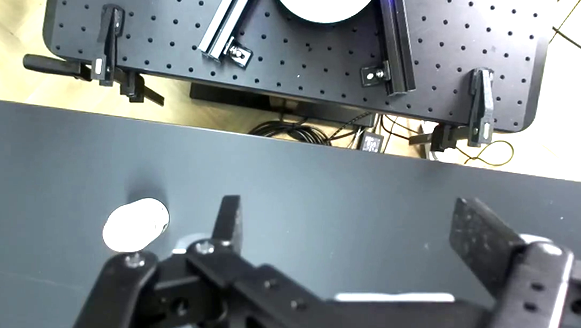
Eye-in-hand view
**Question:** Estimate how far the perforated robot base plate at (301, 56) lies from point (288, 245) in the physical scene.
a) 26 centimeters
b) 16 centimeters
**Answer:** a

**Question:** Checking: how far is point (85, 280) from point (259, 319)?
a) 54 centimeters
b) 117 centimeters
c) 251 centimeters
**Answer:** a

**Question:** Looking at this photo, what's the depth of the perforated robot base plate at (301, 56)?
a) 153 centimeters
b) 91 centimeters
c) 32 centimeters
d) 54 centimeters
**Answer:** d

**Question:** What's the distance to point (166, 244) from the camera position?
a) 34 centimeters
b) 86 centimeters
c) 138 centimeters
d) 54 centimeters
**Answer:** d

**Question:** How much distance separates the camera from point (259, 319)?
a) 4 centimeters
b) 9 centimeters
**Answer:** b

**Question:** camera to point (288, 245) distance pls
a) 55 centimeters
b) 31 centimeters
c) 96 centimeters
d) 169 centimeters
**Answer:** a

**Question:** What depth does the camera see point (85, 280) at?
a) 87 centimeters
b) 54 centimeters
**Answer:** b

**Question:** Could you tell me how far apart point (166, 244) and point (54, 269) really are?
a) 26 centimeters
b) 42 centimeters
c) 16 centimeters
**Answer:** c

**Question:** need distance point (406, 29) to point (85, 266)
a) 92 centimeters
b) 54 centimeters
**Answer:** b

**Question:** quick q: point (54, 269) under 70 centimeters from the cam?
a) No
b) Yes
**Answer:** b

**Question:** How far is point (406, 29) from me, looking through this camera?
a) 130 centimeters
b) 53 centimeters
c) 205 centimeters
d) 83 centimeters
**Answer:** b

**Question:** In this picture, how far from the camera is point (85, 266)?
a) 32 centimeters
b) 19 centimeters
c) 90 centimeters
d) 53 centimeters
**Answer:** d

